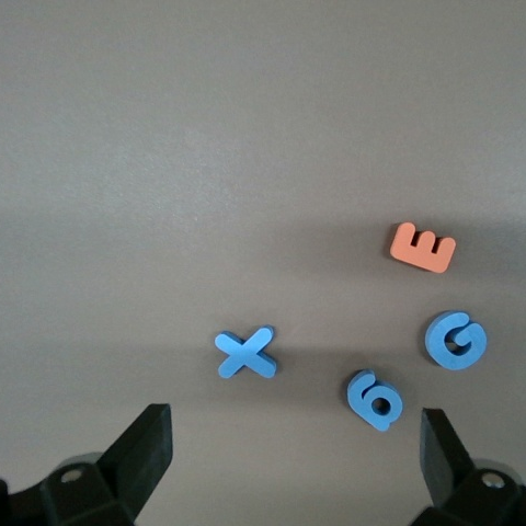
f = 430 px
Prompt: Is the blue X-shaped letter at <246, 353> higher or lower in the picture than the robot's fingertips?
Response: Higher

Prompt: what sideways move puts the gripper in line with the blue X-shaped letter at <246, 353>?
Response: Left 1.3 inches

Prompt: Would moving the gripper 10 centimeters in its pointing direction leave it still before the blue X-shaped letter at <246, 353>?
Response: No

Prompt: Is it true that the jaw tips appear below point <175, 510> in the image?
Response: No

